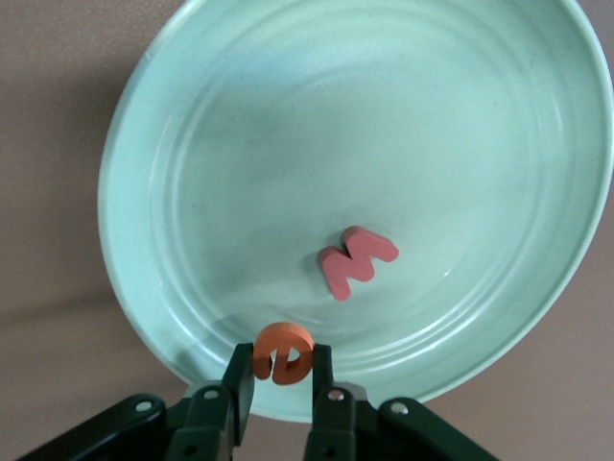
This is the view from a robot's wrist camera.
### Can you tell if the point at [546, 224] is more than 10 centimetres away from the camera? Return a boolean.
True

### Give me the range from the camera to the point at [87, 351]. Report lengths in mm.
170 millimetres.

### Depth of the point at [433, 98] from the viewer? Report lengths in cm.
14.6 centimetres.

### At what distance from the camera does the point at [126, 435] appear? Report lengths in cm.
9.8 centimetres.

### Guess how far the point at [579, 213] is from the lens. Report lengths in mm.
161 millimetres.

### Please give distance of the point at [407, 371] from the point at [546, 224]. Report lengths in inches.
3.8 inches.

